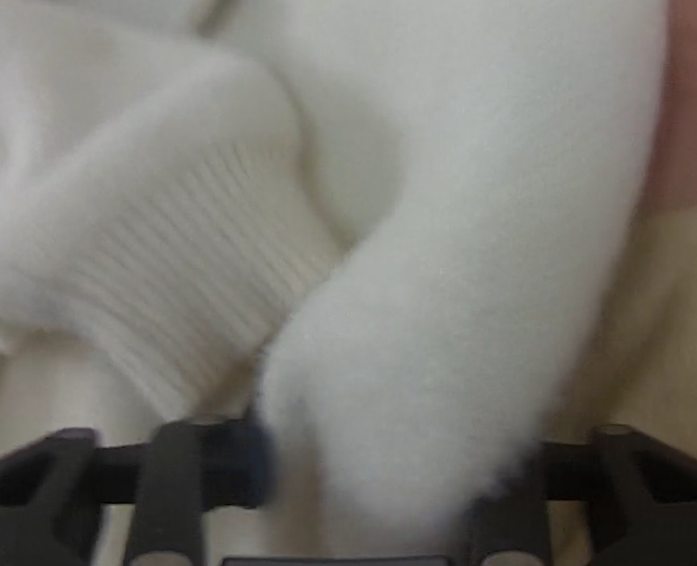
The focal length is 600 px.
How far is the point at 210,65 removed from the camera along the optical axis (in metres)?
0.154

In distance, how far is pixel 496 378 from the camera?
92 millimetres

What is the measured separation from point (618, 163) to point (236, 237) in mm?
96

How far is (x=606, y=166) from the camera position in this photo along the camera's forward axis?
0.323 ft

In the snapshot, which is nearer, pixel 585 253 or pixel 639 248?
pixel 585 253

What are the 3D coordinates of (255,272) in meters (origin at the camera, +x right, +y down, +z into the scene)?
(-0.024, -0.003, 0.155)

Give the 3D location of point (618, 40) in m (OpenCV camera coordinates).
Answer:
(0.052, -0.045, 0.099)

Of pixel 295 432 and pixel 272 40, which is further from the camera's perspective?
pixel 272 40

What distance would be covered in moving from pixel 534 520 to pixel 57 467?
6.5 cm

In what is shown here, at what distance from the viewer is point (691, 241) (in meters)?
0.129

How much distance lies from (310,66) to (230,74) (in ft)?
0.083

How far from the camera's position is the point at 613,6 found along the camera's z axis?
0.327 feet

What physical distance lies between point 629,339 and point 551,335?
50 mm

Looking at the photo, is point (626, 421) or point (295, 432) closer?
point (295, 432)

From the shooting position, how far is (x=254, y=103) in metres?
0.153

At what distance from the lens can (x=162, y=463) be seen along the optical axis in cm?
8.2

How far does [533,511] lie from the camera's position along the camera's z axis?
0.228 feet

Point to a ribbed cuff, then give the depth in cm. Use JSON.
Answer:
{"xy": [200, 269], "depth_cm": 15.6}
